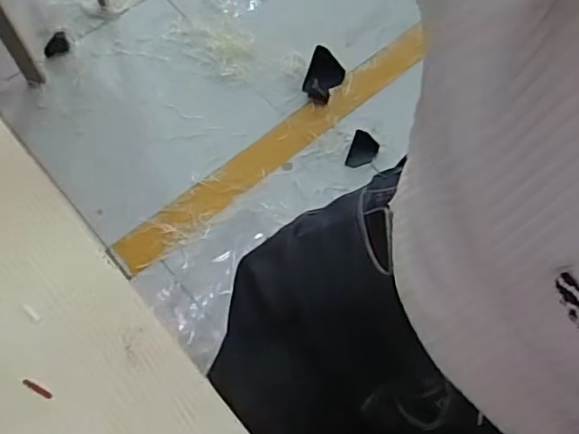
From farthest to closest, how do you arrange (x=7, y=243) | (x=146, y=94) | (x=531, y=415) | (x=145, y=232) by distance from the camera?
1. (x=146, y=94)
2. (x=145, y=232)
3. (x=531, y=415)
4. (x=7, y=243)

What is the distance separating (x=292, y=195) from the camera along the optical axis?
1124mm

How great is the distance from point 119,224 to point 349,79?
0.571 metres

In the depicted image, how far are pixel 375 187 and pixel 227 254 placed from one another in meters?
0.583

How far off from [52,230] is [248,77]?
37.26 inches

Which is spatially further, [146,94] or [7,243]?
[146,94]

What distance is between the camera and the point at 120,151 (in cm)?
114.8

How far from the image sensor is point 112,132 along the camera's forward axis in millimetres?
1161

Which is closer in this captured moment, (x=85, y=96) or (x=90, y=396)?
(x=90, y=396)

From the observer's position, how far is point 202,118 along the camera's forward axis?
3.909 ft

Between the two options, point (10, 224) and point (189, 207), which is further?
point (189, 207)

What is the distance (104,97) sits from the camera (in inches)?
47.01

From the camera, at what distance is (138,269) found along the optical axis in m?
1.065

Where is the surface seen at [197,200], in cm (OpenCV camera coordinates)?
(-18.2, -3.4, 111.3)

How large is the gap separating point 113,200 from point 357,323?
773 millimetres

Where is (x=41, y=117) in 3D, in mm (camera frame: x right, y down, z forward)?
(-506, -204, 1146)

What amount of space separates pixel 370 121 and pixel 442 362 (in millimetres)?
873

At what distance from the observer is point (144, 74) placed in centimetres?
122.2

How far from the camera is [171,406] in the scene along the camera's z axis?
291 millimetres

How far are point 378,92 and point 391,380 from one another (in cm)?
86.9

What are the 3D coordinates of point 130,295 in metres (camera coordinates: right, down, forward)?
(-0.089, 0.044, 0.313)

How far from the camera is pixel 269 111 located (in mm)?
1203

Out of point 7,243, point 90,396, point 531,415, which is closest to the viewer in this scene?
point 90,396
